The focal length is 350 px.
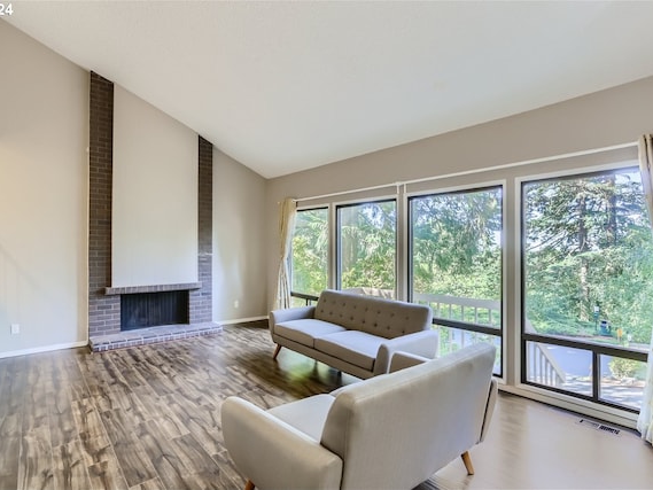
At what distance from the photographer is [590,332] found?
9.85 feet

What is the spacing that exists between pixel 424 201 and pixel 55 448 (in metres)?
4.03

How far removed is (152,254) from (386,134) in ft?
12.6

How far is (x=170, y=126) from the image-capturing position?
5533 millimetres

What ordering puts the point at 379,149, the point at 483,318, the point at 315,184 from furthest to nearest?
the point at 315,184 → the point at 379,149 → the point at 483,318

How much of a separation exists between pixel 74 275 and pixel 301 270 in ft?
10.8

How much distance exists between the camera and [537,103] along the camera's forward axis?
10.3 feet

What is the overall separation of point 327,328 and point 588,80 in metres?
3.31

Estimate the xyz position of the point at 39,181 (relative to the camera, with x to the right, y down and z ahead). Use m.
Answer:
(-3.73, -0.82, 4.60)

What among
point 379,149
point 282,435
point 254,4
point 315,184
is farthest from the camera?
point 315,184

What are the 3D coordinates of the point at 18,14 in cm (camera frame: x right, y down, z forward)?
(-355, -267, 409)

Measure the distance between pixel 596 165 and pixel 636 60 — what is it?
774mm

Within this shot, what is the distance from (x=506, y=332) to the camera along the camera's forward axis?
342cm

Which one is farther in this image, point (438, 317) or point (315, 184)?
point (315, 184)

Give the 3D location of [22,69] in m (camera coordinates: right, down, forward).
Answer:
(-3.86, -2.23, 4.49)

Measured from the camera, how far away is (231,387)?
3.48m

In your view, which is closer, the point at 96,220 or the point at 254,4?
the point at 254,4

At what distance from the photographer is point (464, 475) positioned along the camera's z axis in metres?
2.15

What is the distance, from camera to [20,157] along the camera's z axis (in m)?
4.47

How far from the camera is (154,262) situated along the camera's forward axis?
5.39 m

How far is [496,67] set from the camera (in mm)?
2895

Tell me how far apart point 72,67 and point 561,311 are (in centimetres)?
657

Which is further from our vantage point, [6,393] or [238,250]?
[238,250]
